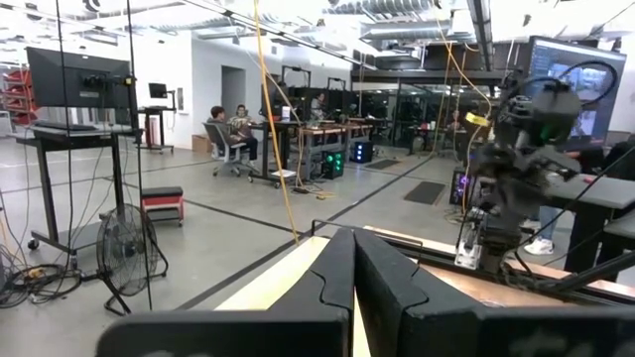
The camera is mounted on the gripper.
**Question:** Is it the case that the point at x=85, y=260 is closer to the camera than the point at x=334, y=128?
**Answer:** yes

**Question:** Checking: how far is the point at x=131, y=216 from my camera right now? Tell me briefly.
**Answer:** Along the camera's viewing axis, the point at x=131, y=216 is 1.95 meters out.

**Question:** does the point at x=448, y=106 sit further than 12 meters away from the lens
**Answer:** no

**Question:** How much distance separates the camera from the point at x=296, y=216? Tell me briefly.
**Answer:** The distance between the lens and the point at x=296, y=216 is 3.42 meters.

